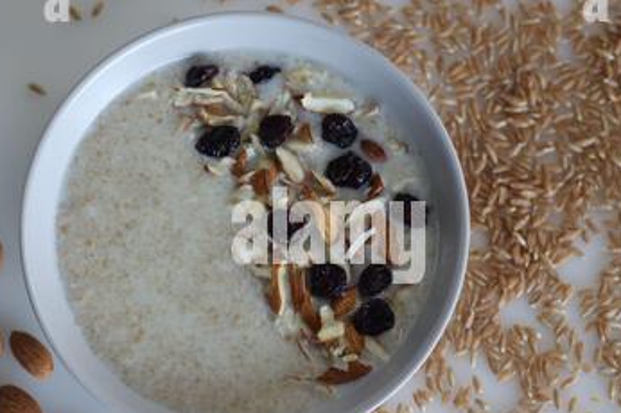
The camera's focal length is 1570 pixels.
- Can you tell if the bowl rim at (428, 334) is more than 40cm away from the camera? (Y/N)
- Y
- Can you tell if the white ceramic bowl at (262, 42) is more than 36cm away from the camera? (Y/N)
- Y
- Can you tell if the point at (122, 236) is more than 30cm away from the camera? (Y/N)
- Y
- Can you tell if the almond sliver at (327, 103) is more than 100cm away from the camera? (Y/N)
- N
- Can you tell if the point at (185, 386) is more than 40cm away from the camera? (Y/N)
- Y
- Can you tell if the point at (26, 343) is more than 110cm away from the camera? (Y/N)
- N
